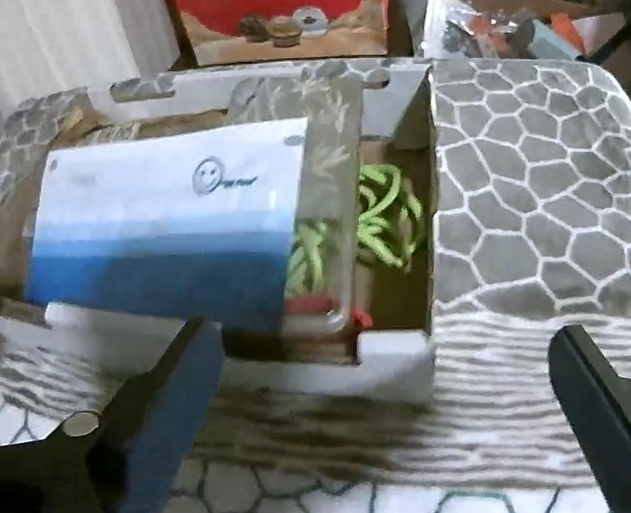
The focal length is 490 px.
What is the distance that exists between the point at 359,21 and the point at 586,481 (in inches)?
26.37

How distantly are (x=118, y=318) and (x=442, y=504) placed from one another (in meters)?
0.154

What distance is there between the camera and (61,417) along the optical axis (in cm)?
23.8

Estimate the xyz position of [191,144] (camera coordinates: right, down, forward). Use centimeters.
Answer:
(-6.3, -5.4, 23.6)

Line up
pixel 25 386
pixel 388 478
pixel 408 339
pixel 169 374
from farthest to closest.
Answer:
1. pixel 25 386
2. pixel 388 478
3. pixel 408 339
4. pixel 169 374

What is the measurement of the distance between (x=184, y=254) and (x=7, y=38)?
452 millimetres

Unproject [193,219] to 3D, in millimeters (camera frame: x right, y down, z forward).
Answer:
(-56, -16, 221)

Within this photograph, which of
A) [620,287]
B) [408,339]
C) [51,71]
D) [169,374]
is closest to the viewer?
[169,374]

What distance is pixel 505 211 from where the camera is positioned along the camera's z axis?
271 millimetres

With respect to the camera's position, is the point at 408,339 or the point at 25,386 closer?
the point at 408,339

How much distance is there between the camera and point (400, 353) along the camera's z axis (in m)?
0.166

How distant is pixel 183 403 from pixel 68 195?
0.207 m

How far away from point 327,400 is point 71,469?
0.165 metres

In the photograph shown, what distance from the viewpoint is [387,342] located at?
0.551 feet

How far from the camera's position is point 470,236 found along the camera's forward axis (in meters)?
0.265

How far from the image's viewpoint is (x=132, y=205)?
0.779ft

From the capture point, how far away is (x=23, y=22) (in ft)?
1.560

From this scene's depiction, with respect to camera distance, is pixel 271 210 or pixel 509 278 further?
pixel 509 278

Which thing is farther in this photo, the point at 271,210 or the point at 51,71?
the point at 51,71

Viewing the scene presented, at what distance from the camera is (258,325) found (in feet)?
0.628

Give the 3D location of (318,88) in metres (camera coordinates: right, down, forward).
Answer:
(0.001, -0.095, 0.269)

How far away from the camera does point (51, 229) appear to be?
25.4cm

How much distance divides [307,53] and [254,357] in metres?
0.646
